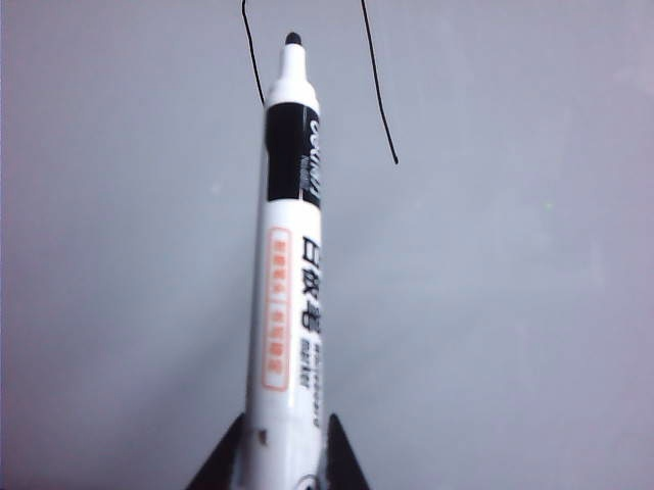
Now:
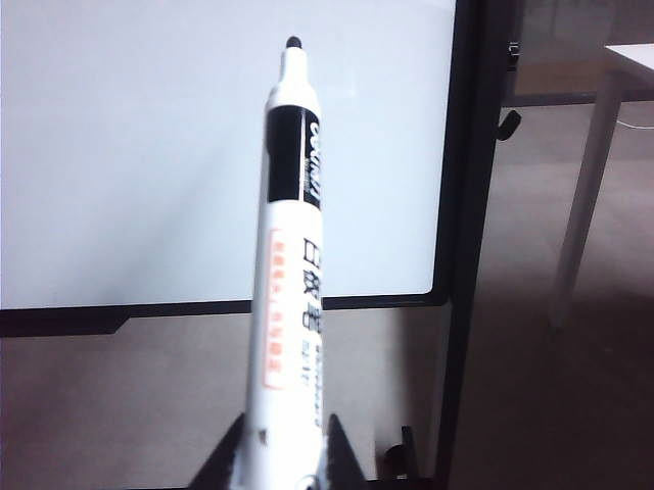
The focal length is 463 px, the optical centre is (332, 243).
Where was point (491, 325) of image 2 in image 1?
out of view
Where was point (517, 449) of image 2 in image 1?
out of view
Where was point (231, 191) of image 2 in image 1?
out of view
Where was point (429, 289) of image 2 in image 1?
out of view
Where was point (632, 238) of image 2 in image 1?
out of view
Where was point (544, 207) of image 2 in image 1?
out of view
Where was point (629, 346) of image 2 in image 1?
out of view
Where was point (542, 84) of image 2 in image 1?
out of view
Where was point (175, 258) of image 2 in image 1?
out of view
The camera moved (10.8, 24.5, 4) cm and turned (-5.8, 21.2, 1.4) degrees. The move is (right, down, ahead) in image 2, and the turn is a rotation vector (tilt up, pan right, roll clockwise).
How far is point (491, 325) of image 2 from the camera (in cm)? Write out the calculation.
Match in image 1: out of view, so can't triangulate
Depth by eye ≈ 140.0 cm
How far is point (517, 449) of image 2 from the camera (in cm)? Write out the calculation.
Match in image 1: out of view, so can't triangulate
Depth by eye ≈ 105.8 cm
